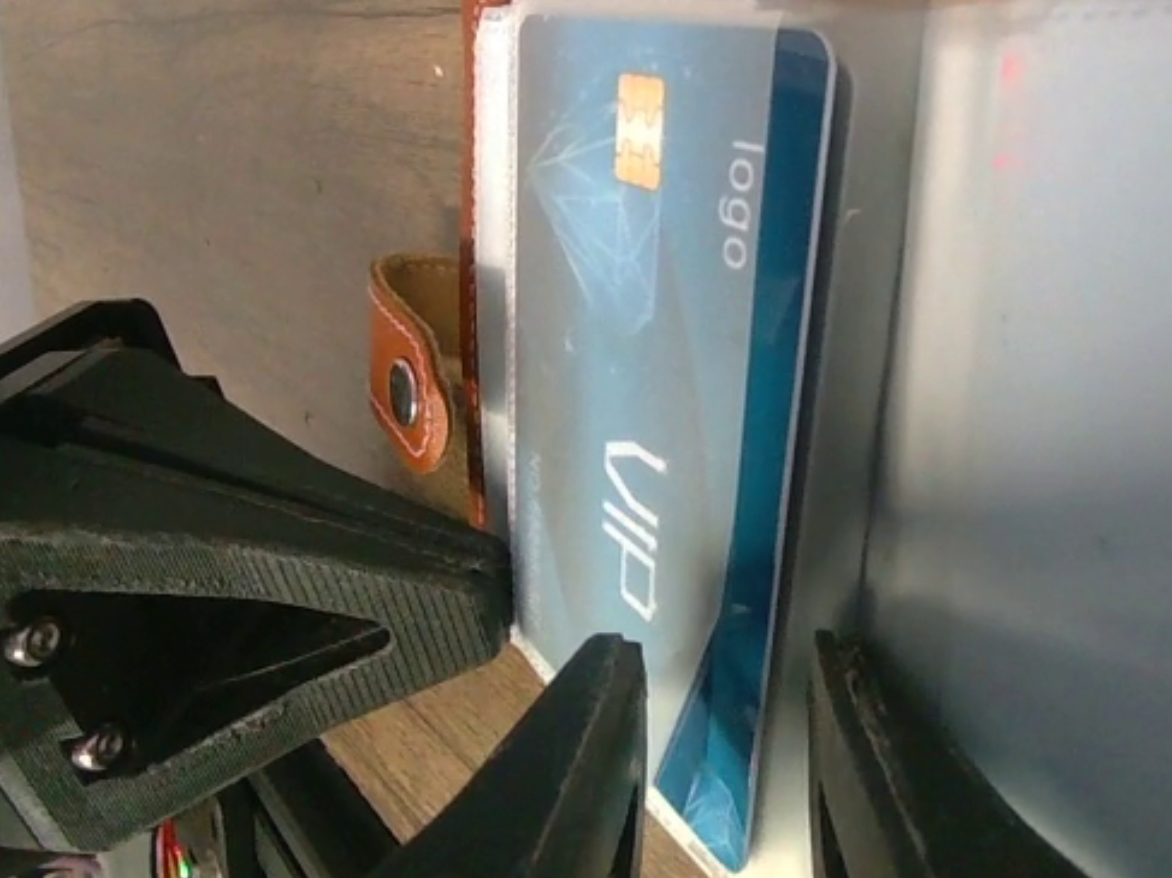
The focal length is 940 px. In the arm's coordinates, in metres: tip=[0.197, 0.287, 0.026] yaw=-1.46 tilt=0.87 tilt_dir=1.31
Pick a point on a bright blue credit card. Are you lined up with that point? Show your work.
Bright blue credit card: at (672, 138)
Where the gripper would land, going straight down: (730, 691)
Error right in the image ≈ -0.006 m
Error up in the image ≈ 0.055 m
Image right, in the arm's axes = (cos(yaw), sin(yaw)) = (cos(-1.46), sin(-1.46)) = (0.111, -0.994)
Image up, in the arm's axes = (-sin(yaw), cos(yaw)) = (0.994, 0.111)
Move = error right × image right + error up × image up = -0.006 × (0.111, -0.994) + 0.055 × (0.994, 0.111) = (0.054, 0.012) m
New position = tip + move = (0.197, 0.287) + (0.054, 0.012) = (0.251, 0.299) m
Distance to move = √(0.054² + 0.012²) = 0.055 m
Lined up (within 0.02 m)? 0.055 ≥ 0.02, so no
